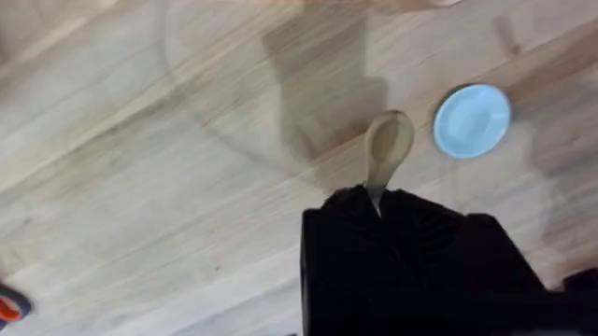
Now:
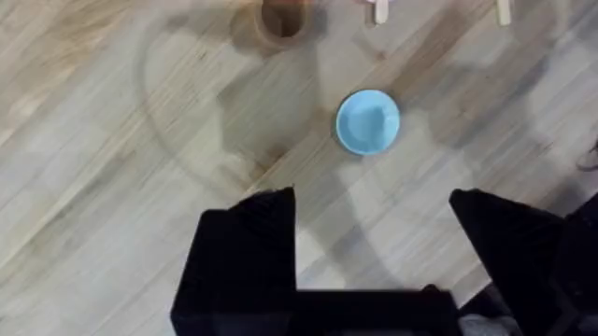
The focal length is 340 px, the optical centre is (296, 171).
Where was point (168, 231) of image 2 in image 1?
[221, 177]
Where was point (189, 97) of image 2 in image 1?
[289, 38]
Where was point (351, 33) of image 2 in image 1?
[493, 15]
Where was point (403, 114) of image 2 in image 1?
[512, 123]
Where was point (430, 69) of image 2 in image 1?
[560, 82]
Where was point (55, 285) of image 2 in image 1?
[90, 199]
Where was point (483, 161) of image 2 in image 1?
[570, 197]
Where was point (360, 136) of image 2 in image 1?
[456, 134]
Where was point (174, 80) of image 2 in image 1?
[278, 14]
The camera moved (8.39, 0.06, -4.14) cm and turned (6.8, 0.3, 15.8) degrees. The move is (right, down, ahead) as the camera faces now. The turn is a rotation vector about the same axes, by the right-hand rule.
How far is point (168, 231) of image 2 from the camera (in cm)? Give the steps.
Same point in image 1: (221, 177)
Lens distortion: small
Without the rotation = (221, 177) rotated by (-6.8, -0.3, -15.8) degrees = (228, 238)
Parallax in x = 228 - 168 = 60 px
Pixels from centre = 228 - 296 = -68 px
Depth = (focal length × move right - pixels from centre × move ahead) / parallax = (340 × 8.39 - (-68) × (-4.14)) / 60 = (2852.6 - 281.52) / 60 = 2571.08 / 60 = 42.9 cm
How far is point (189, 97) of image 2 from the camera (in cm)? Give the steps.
Same point in image 1: (289, 38)
Lens distortion: small
Without the rotation = (289, 38) rotated by (-6.8, -0.3, -15.8) degrees = (258, 89)
Parallax in x = 258 - 189 = 69 px
Pixels from centre = 258 - 296 = -38 px
Depth = (focal length × move right - pixels from centre × move ahead) / parallax = (340 × 8.39 - (-38) × (-4.14)) / 69 = (2852.6 - 157.32) / 69 = 2695.28 / 69 = 39.1 cm
